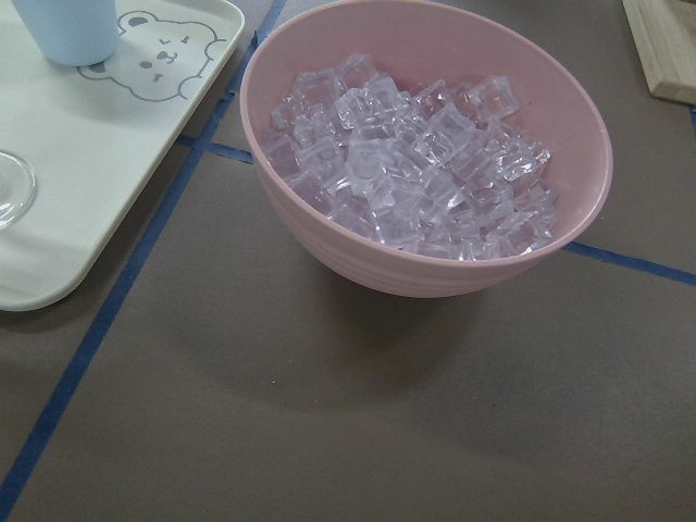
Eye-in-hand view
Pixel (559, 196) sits 296 mm from the camera.
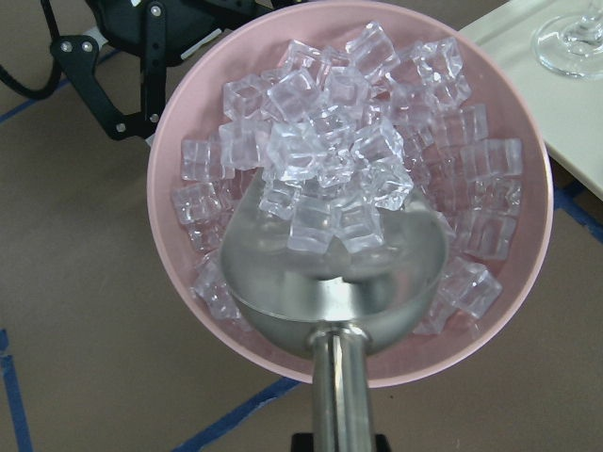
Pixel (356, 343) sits 142 mm from the camera.
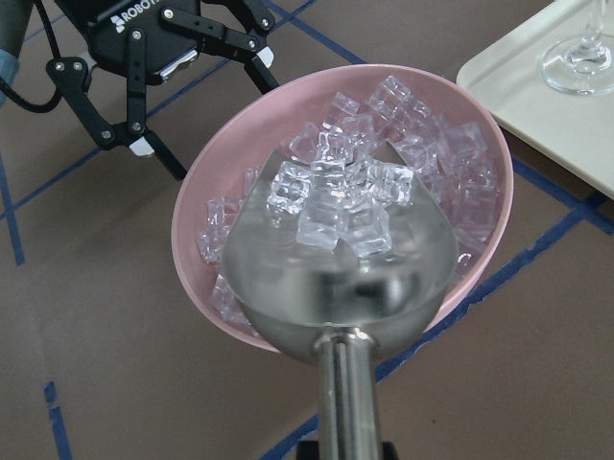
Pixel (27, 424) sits 349 mm from the camera.
